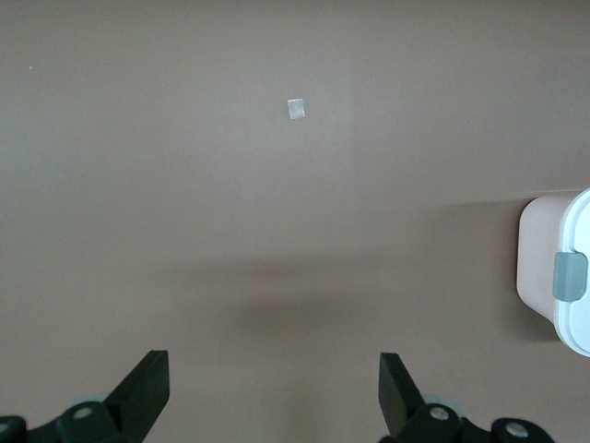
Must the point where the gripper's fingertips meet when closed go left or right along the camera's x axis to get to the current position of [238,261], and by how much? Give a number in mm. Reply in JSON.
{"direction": "left", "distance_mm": 85}

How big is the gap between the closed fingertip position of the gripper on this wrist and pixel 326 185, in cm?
41.1

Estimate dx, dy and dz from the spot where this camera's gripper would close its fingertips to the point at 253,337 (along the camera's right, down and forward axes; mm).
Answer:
(-65, 125, 434)

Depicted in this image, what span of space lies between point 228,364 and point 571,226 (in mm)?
544

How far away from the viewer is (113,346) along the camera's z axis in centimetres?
59.6

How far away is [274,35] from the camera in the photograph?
1.690 ft

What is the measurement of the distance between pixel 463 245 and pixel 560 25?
34.9 centimetres

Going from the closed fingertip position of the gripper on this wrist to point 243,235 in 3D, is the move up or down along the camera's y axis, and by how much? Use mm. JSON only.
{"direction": "up", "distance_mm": 46}

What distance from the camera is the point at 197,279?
57.9cm

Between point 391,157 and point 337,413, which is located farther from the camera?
point 337,413

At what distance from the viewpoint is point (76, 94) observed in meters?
0.53

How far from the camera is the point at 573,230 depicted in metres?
0.45

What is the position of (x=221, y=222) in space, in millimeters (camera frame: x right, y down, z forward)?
(-120, -4, 562)

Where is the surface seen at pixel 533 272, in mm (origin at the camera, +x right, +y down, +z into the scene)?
(352, 71, 530)

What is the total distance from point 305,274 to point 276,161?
0.19 metres

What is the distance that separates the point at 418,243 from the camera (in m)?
0.57

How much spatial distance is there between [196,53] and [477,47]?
0.41m

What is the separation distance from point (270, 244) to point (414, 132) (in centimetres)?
28.0

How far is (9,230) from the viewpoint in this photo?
56.0 centimetres

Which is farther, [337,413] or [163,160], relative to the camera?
[337,413]

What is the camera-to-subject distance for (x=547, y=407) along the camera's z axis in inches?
24.50

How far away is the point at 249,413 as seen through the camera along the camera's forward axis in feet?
2.05

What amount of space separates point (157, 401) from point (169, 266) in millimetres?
460

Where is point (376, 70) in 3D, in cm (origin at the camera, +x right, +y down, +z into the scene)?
(11.6, -22.8, 52.5)
